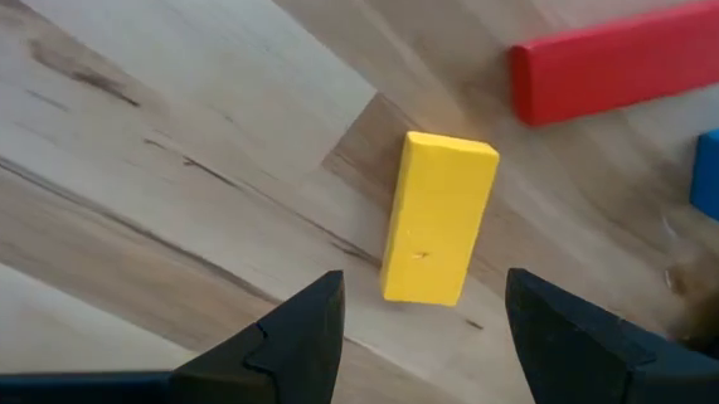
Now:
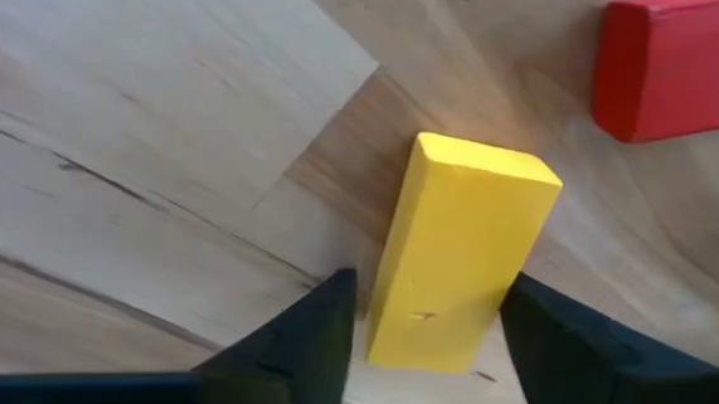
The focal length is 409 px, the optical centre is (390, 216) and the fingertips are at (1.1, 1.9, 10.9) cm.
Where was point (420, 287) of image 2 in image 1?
[416, 233]
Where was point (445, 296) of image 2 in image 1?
[434, 239]
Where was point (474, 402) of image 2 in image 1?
[466, 348]
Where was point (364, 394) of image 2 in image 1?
[377, 339]
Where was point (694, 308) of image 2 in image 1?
[626, 260]
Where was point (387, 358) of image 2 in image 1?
[396, 292]
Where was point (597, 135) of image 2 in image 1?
[521, 127]
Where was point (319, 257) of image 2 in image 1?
[346, 224]
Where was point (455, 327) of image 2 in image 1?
[443, 265]
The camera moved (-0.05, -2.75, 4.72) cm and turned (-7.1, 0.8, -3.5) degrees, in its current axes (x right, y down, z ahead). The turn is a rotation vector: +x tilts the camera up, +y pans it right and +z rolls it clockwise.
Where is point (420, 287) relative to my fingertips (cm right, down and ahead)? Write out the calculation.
In image 1: (416, 233)
Lens distortion: small
With the camera's turn undone = (416, 233) rotated by (7.1, -0.8, 3.5) degrees = (411, 184)
Parallax in y = 184 - 287 = -103 px
Pixels from centre = 184 - 216 = -32 px
Depth = (focal length * move down - pixels from centre * move ahead) / parallax = (409 * (-2.75) - (-32) * 4.72) / (-103) = (-1124.75 - (-151.04)) / (-103) = -973.71 / (-103) = 9.5 cm
Right of the camera = (x - centre x) * depth / focal length = (420 - 390) * 9.5 / 409 = 0.7 cm
Down from the camera = (y - centre y) * depth / focal length = (287 - 216) * 9.5 / 409 = 1.6 cm
From the fingertips = (right, down, depth) - fingertips = (0.7, 1.6, 9.5) - (1.1, 1.9, 10.9) = (-0.4, -0.3, -1.4) cm
Would the fingertips close on that exact spot? yes
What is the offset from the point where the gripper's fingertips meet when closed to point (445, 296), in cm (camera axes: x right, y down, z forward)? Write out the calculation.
In image 1: (434, 239)
Lens distortion: small
With the camera's turn undone = (434, 239) rotated by (7.1, -0.8, 3.5) degrees = (428, 191)
Parallax in y = 191 - 296 = -105 px
Pixels from centre = 191 - 216 = -25 px
Depth = (focal length * move down - pixels from centre * move ahead) / parallax = (409 * (-2.75) - (-25) * 4.72) / (-105) = (-1124.75 - (-118)) / (-105) = -1006.75 / (-105) = 9.6 cm
Right of the camera = (x - centre x) * depth / focal length = (445 - 390) * 9.6 / 409 = 1.3 cm
Down from the camera = (y - centre y) * depth / focal length = (296 - 216) * 9.6 / 409 = 1.9 cm
From the fingertips = (right, down, depth) - fingertips = (1.3, 1.9, 9.6) - (1.1, 1.9, 10.9) = (0.2, 0.0, -1.3) cm
Would the fingertips close on that exact spot? yes
